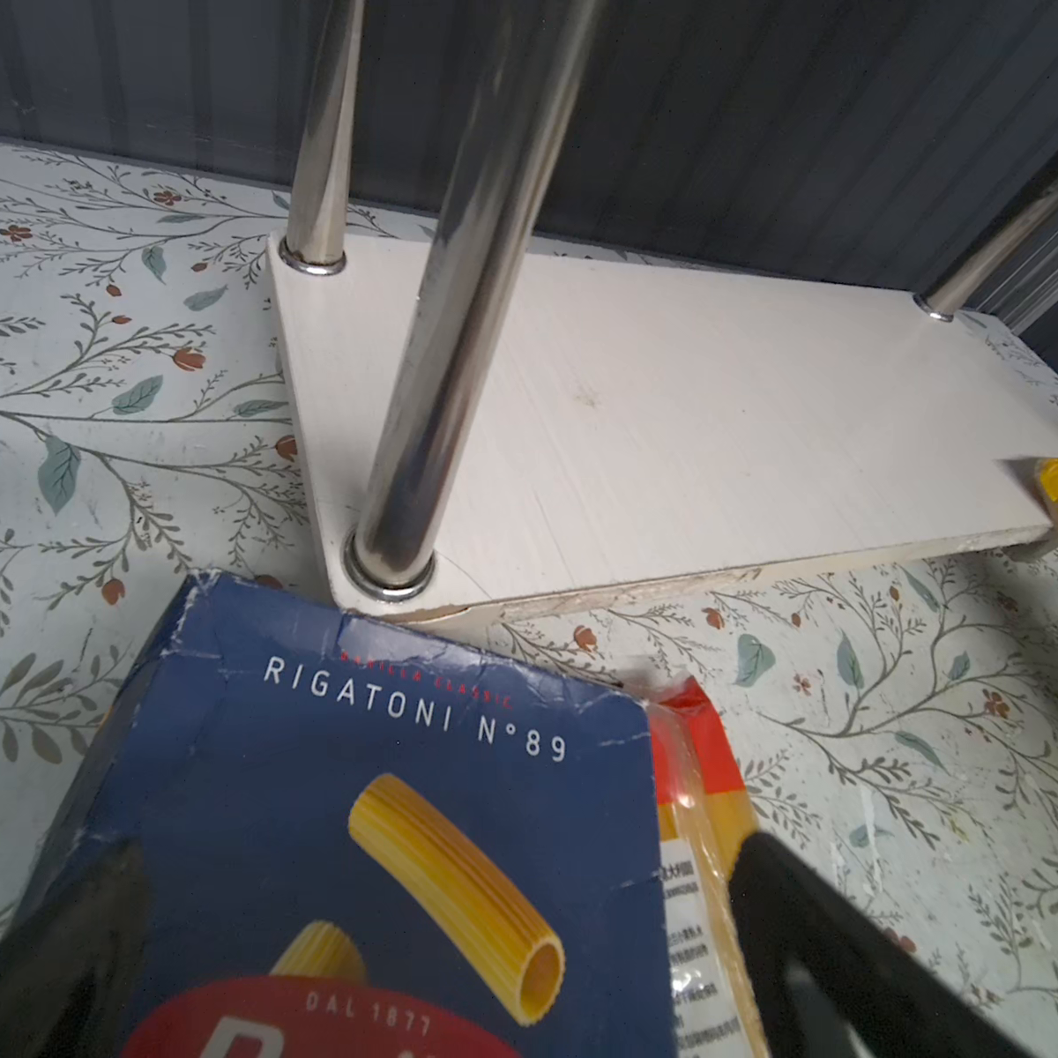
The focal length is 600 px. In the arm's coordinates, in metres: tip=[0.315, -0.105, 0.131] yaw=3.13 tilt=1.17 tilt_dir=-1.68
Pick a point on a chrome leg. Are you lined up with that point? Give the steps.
Chrome leg: at (537, 63)
Where the gripper would land if it went straight down: (380, 928)
Error right in the picture ≈ -0.003 m
Error up in the picture ≈ 0.089 m
Picture right, in the arm's axes = (cos(yaw), sin(yaw)) = (cos(3.13), sin(3.13)) = (-1.000, 0.012)
Picture up, in the arm's axes = (-sin(yaw), cos(yaw)) = (-0.012, -1.000)
Move = error right × picture right + error up × picture up = -0.003 × (-1.000, 0.012) + 0.089 × (-0.012, -1.000) = (0.002, -0.089) m
New position = tip + move = (0.315, -0.105) + (0.002, -0.089) = (0.317, -0.194) m
Distance to move = √(0.002² + (-0.089)²) = 0.089 m
Lined up (within 0.02 m)? 0.089 ≥ 0.02, so no
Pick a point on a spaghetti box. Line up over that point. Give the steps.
Spaghetti box: at (383, 802)
Where the gripper would land if it went straight down: (380, 928)
Error right in the picture ≈ 0.000 m
Error up in the picture ≈ 0.026 m
Picture right, in the arm's axes = (cos(yaw), sin(yaw)) = (cos(3.13), sin(3.13)) = (-1.000, 0.012)
Picture up, in the arm's axes = (-sin(yaw), cos(yaw)) = (-0.012, -1.000)
Move = error right × picture right + error up × picture up = 0.000 × (-1.000, 0.012) + 0.026 × (-0.012, -1.000) = (0.000, -0.026) m
New position = tip + move = (0.315, -0.105) + (0.000, -0.026) = (0.315, -0.131) m
Distance to move = √(0.000² + (-0.026)²) = 0.026 m
Already lined up (within 0.02 m)? 0.026 ≥ 0.02, so no
